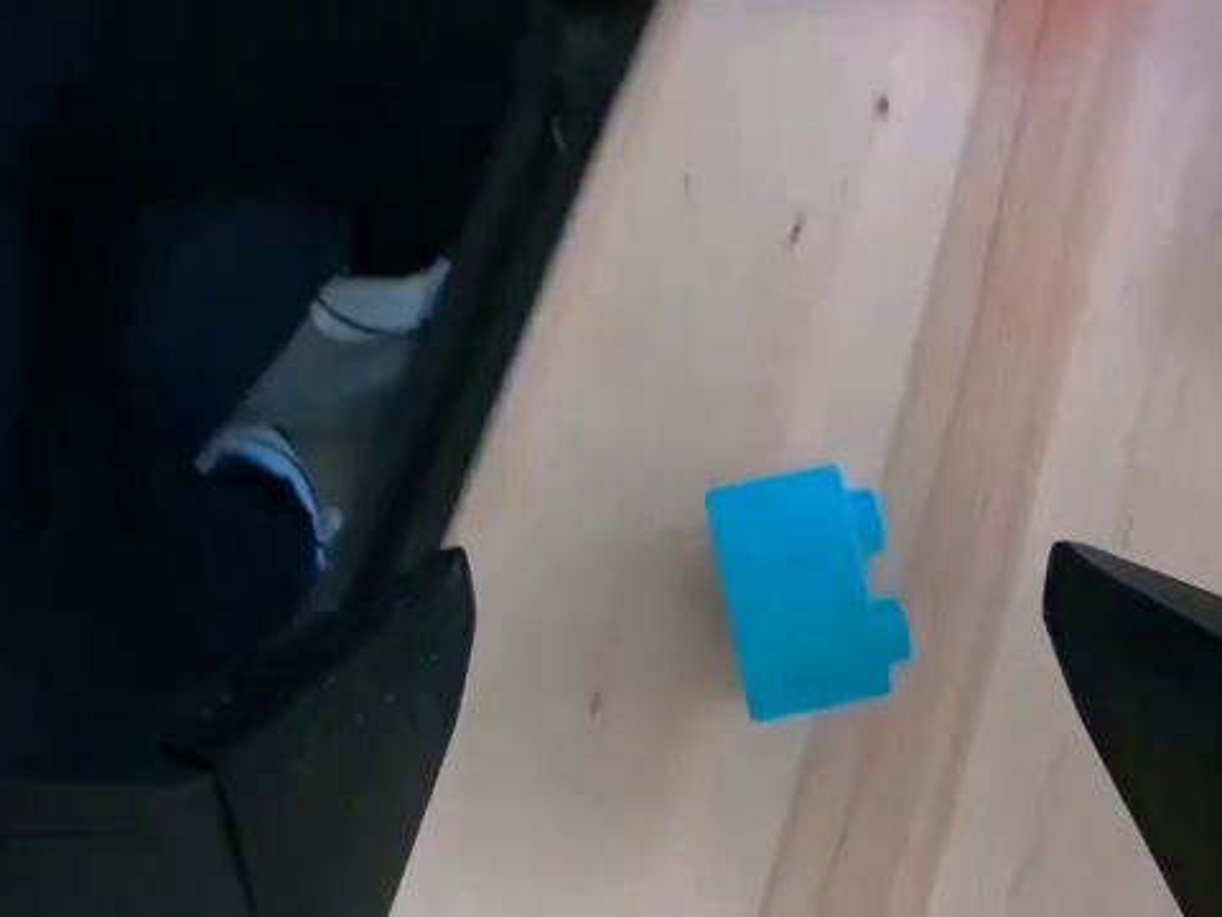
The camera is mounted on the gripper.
The length of the small blue brick at pixel (798, 533) is about 3.2 centimeters.
To grasp the small blue brick at pixel (798, 533), the gripper must open about 2.0 centimeters.
The range from the camera to the small blue brick at pixel (798, 533) is 11.5 centimeters.
